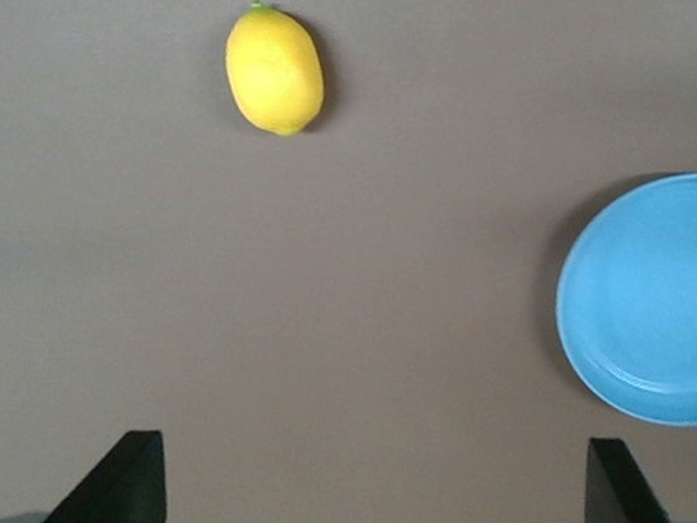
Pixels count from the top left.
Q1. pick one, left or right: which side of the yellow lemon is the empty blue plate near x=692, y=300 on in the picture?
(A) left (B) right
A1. B

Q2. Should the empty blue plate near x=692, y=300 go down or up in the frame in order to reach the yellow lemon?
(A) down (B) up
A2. B

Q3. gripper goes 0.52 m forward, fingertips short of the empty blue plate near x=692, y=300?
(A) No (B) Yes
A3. A

